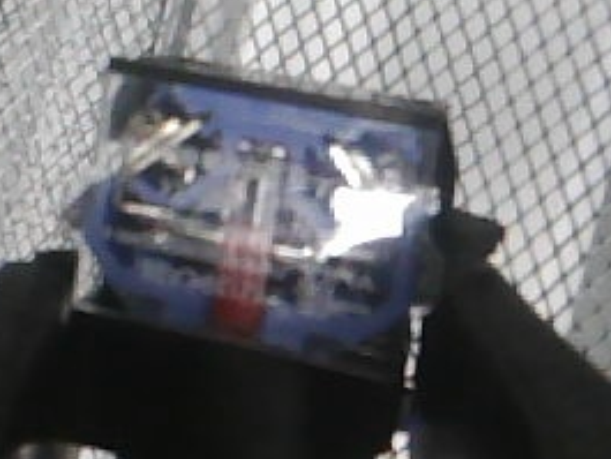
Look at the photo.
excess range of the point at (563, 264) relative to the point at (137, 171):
147 mm
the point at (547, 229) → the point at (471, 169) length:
21 mm
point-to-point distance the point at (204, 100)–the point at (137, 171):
10 mm
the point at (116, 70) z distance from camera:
112 mm
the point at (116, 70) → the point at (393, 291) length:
35 mm
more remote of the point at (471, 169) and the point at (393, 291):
the point at (471, 169)
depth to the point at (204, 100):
109 mm
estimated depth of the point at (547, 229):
256 mm
